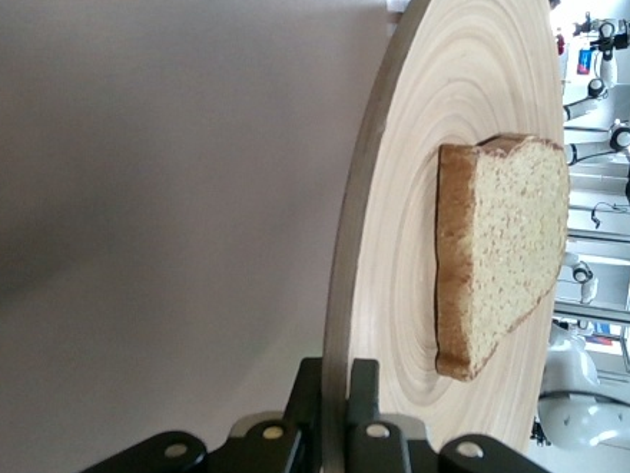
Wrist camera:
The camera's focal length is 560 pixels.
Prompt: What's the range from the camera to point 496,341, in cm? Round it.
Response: 29 centimetres

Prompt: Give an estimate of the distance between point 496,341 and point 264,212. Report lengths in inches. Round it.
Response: 11 inches

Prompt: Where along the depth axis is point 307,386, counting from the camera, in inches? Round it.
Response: 6 inches

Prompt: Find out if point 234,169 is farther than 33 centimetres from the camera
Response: yes

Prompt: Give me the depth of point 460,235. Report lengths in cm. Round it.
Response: 25 centimetres

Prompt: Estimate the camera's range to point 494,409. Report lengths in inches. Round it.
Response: 13 inches

